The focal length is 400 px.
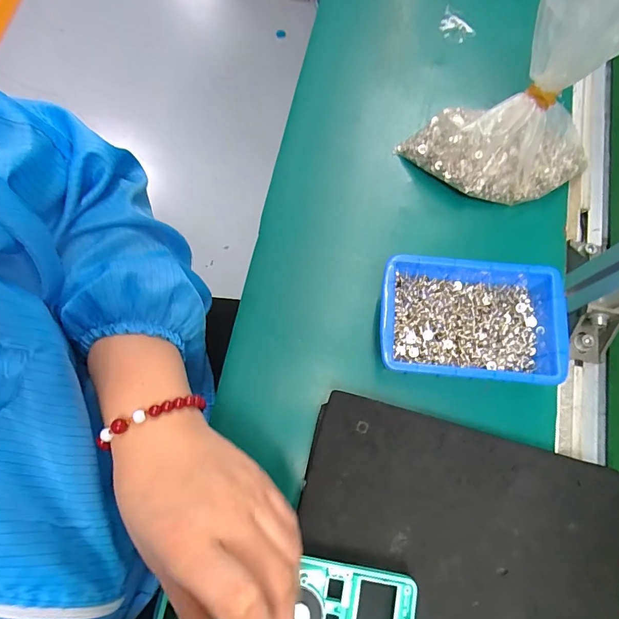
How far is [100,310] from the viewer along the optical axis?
0.277 m

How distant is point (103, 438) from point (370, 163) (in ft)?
1.143

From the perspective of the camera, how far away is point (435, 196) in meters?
0.397

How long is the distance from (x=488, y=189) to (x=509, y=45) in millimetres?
209

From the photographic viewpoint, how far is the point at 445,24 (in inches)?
18.22

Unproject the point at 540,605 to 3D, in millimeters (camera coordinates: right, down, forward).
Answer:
(171, 217, 280)

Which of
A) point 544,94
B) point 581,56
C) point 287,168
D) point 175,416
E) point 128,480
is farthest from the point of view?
point 287,168

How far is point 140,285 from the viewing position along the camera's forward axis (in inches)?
11.09

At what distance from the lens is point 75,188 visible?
297 millimetres

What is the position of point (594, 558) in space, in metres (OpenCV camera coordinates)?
(0.212, 0.184, 0.282)

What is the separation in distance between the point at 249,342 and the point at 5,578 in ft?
0.711

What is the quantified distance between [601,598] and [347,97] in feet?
1.683

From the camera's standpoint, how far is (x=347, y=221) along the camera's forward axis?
392 mm

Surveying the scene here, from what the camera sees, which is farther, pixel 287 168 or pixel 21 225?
pixel 287 168

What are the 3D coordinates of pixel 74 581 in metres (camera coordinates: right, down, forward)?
(-0.130, 0.151, 0.229)

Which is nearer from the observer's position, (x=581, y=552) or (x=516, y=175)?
(x=581, y=552)

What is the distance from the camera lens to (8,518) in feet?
0.731

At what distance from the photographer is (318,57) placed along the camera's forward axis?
43.9cm

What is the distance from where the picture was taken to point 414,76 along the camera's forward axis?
0.457 metres

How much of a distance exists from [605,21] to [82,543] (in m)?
0.494

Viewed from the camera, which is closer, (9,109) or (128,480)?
(128,480)

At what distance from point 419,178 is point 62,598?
427 millimetres

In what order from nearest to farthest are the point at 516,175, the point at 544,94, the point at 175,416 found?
the point at 175,416 → the point at 544,94 → the point at 516,175
